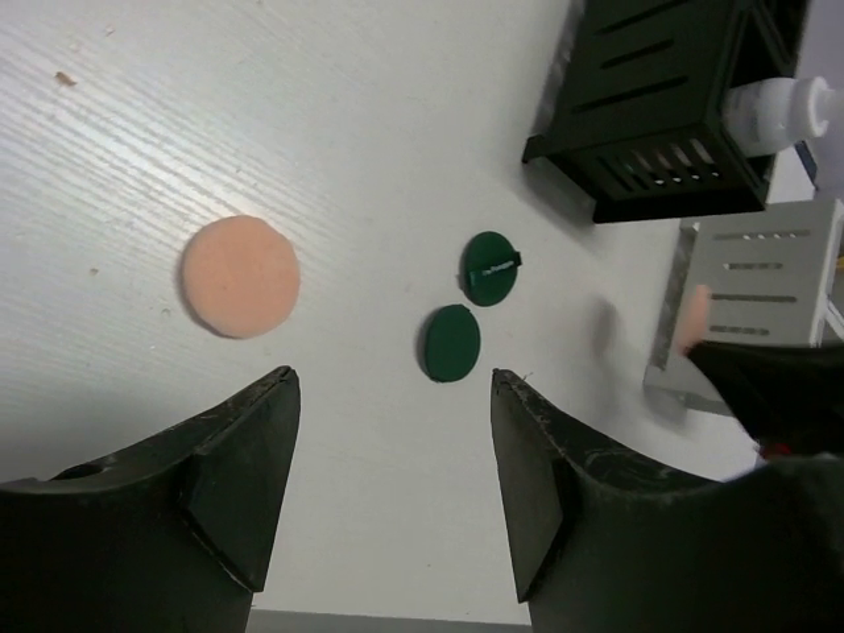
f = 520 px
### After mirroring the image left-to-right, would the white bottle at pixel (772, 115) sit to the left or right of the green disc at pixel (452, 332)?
Left

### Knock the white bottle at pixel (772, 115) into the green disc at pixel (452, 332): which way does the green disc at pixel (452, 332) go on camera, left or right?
Left

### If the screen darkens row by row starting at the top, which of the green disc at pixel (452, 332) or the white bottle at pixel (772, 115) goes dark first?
The white bottle

